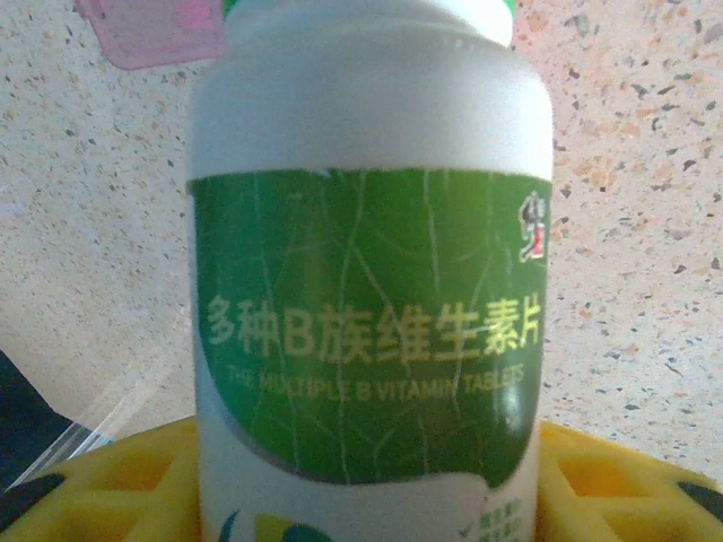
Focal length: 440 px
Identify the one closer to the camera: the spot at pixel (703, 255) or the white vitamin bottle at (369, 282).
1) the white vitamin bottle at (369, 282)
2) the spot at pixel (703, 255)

1

